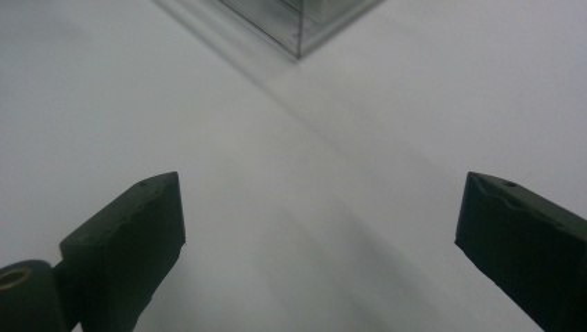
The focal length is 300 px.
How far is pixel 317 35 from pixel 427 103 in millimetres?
79

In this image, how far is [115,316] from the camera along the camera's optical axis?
62mm

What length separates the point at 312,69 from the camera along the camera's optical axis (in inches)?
6.98

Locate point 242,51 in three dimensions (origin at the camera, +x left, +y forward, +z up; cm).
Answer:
(3.0, 18.2, 6.9)

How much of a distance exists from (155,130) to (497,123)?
0.602ft

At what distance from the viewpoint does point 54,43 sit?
0.181 m

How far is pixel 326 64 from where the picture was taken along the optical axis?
180 millimetres

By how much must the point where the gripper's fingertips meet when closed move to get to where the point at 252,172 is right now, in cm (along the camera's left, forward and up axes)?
(2.8, 3.3, 0.3)

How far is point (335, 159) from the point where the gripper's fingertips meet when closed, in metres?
0.041

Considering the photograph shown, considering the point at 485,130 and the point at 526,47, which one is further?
the point at 526,47

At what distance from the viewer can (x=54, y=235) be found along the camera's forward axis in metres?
0.129

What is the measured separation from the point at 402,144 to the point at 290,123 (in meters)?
0.059

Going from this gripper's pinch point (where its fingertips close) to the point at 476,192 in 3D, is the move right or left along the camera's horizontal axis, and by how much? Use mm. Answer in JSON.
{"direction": "right", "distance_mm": 41}

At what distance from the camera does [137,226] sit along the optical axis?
0.069 metres

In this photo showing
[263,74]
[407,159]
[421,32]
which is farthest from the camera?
[421,32]

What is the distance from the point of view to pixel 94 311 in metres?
0.060

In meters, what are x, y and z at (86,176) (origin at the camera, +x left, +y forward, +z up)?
(0.098, 0.142, -0.005)

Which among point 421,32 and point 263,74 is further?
point 421,32

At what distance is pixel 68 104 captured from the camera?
0.161 m

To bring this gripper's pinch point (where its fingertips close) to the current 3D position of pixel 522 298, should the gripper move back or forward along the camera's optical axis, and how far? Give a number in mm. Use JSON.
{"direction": "back", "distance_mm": 41}

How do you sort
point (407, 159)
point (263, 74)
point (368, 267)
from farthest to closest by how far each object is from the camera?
point (263, 74) → point (407, 159) → point (368, 267)

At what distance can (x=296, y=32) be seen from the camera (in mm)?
189

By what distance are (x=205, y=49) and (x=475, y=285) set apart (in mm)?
187

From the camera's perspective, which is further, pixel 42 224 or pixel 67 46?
pixel 67 46

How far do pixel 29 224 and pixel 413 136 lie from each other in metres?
0.185

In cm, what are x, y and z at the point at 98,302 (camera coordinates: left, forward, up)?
(3.9, 6.0, -2.8)
